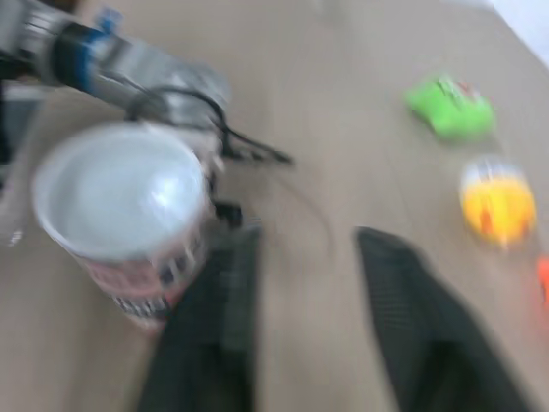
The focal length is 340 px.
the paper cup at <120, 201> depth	150 mm
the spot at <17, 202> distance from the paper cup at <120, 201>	206 mm
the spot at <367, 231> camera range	93 mm
